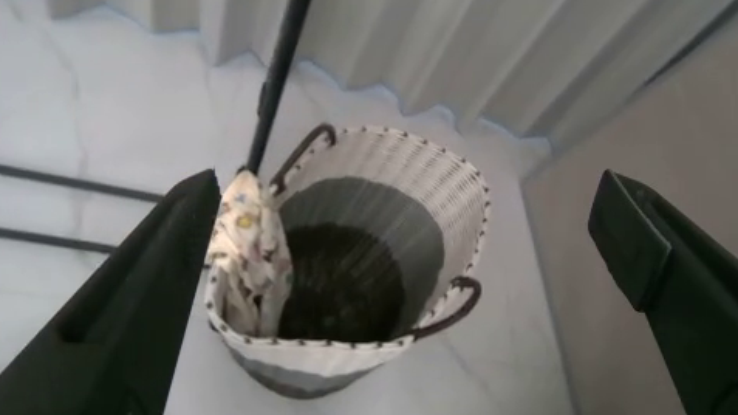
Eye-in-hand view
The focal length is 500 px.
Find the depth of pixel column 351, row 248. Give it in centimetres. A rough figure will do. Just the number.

112

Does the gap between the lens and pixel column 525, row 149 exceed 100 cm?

Yes

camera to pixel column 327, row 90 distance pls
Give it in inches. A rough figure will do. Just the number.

59

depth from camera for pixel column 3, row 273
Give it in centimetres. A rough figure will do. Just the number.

95

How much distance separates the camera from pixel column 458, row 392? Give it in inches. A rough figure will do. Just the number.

46

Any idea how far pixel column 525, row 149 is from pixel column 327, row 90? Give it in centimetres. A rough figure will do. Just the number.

69

